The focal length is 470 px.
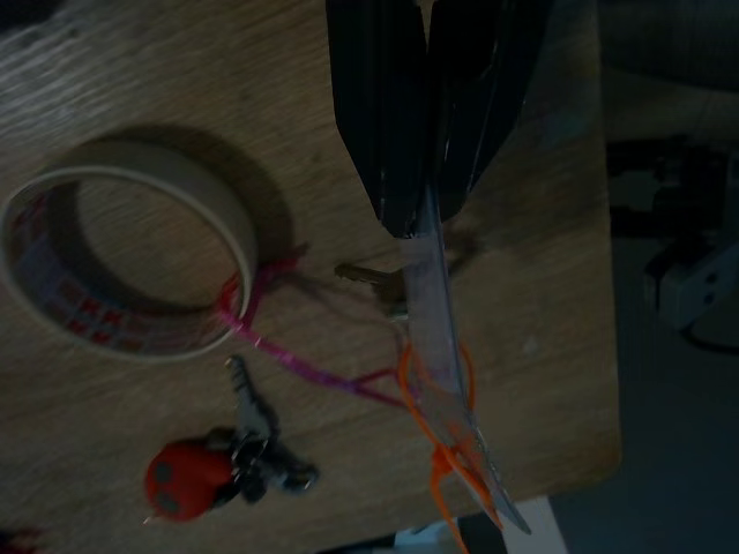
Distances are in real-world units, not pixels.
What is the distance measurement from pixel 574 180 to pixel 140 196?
21.8cm

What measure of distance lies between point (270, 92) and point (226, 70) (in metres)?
0.02

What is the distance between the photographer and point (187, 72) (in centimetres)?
19.7

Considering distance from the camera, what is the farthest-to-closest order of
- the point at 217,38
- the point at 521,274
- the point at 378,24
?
the point at 521,274
the point at 217,38
the point at 378,24

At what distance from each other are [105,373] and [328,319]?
0.15 m

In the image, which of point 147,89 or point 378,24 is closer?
point 378,24

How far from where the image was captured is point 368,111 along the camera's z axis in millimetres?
72

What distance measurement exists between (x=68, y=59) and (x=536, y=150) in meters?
0.21

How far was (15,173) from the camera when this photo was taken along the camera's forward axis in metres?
0.21

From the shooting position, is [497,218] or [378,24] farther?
[497,218]

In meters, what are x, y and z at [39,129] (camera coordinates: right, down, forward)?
(-0.142, -0.061, 0.201)

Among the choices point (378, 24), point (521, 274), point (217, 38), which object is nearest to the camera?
point (378, 24)

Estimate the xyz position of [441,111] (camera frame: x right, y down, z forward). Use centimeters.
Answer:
(1.1, -2.4, 7.0)

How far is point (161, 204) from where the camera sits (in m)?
0.23

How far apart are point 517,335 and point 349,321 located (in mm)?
114

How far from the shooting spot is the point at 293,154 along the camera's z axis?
0.22 metres

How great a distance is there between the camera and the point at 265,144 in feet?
0.71

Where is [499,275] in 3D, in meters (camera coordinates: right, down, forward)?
(0.077, 0.002, 0.277)

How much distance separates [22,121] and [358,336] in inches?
7.77

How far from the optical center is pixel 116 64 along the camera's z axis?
0.19 m

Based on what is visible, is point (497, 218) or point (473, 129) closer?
point (473, 129)

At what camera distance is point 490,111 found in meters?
0.07

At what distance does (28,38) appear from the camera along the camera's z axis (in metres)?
0.18
